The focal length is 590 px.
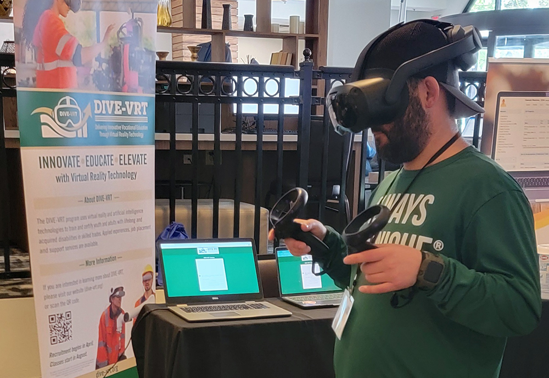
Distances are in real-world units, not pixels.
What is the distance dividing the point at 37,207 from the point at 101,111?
423 mm

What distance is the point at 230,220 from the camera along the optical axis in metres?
3.19

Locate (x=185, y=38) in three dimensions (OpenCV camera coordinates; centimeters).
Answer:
(-117, -200, 776)

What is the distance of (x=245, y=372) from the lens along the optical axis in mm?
2014

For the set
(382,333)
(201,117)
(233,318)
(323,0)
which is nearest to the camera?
(382,333)

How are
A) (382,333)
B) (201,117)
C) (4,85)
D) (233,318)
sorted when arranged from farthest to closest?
(201,117)
(4,85)
(233,318)
(382,333)

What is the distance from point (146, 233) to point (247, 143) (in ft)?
4.59

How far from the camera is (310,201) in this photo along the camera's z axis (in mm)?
4047

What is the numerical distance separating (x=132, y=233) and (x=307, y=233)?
1.22 meters

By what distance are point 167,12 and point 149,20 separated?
11.7 feet

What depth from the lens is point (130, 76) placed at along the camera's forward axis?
221 centimetres

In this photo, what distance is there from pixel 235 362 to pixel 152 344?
1.09 ft

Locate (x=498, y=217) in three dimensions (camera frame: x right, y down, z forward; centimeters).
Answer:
(39, 5, 102)

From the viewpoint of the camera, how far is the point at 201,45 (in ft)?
21.4

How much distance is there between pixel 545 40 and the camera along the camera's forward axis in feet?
25.0

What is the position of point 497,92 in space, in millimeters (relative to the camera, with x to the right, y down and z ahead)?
(919, -400, 2420)

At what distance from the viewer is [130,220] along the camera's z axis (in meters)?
2.25

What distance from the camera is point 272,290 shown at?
2559mm

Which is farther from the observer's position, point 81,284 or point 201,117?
point 201,117

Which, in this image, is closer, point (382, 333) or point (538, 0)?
point (382, 333)

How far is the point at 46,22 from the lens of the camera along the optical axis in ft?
6.31

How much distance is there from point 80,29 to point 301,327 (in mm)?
1289

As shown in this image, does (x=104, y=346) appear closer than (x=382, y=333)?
No
